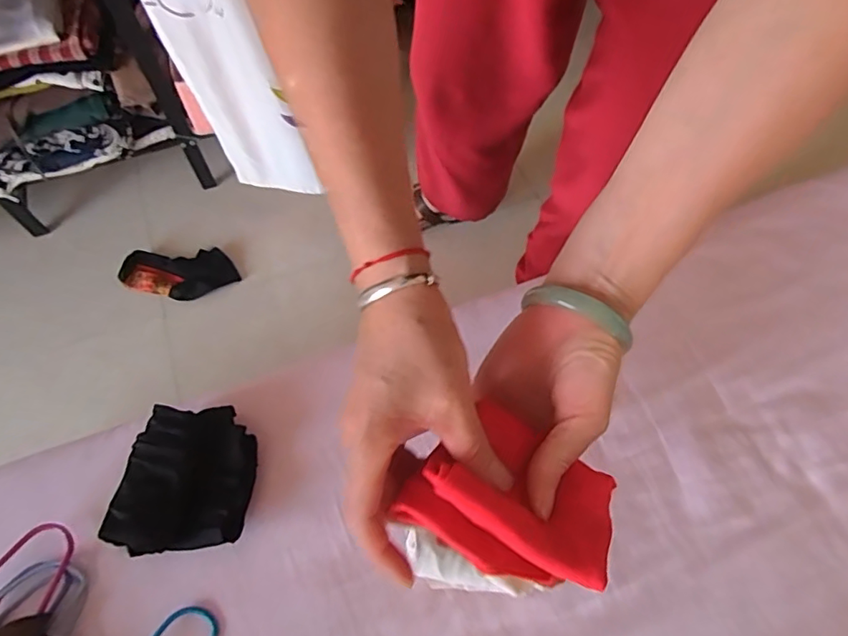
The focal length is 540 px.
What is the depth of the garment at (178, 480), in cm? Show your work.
Endpoints: (98, 537), (233, 407)
Physical size ≈ 14.1 cm
Apparent size = sqrt((233 - 98)^2 + (537 - 407)^2) = 187 px
Depth = focal length * physical size / apparent size = 540 * 14.1 / 187 = 40.7 cm
